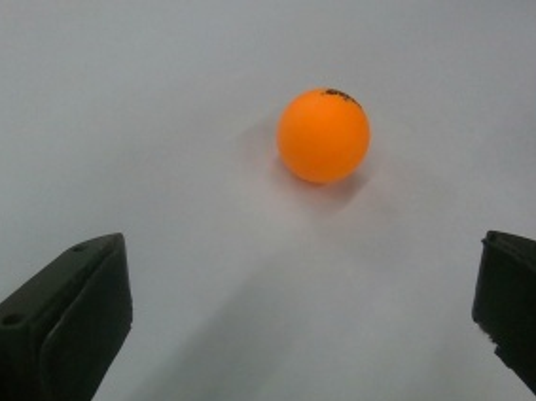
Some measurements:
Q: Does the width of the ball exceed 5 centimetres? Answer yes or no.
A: no
